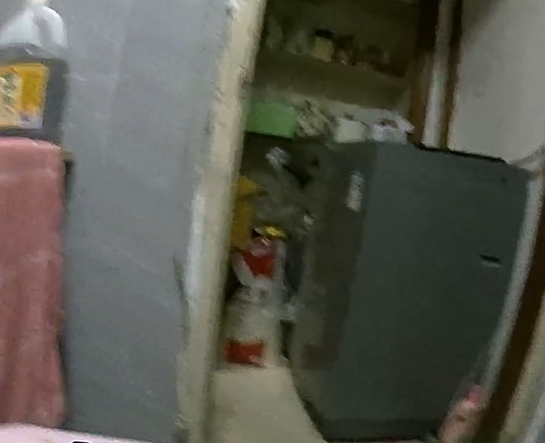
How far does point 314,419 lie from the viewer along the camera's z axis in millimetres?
1261

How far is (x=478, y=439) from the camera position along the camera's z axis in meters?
0.926

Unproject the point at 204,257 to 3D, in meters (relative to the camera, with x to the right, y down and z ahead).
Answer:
(-0.108, 0.055, 0.711)

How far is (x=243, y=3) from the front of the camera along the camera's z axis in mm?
672

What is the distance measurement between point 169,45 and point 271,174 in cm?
107.1

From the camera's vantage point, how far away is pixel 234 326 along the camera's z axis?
64.45 inches

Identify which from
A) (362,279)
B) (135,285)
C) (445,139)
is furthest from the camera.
(445,139)

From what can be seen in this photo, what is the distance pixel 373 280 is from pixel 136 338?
24.82 inches

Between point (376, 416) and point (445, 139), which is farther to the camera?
point (445, 139)

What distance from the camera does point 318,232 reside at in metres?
1.464

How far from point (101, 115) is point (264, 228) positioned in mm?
1134

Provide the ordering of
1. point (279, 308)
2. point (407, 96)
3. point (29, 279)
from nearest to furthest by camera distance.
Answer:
point (29, 279), point (279, 308), point (407, 96)

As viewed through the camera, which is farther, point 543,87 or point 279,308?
point 279,308

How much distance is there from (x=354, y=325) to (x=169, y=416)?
1.842 feet

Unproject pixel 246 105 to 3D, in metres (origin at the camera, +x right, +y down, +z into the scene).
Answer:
(-0.044, -0.195, 0.736)

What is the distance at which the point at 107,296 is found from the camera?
68.8cm

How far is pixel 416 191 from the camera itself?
1095 mm

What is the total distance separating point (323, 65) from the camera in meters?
1.952

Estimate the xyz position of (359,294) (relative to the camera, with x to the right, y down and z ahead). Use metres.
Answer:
(0.218, 0.181, 1.109)

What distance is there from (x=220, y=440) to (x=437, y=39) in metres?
1.852

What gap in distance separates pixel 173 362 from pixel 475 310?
2.838 ft

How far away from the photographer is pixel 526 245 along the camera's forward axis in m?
1.141
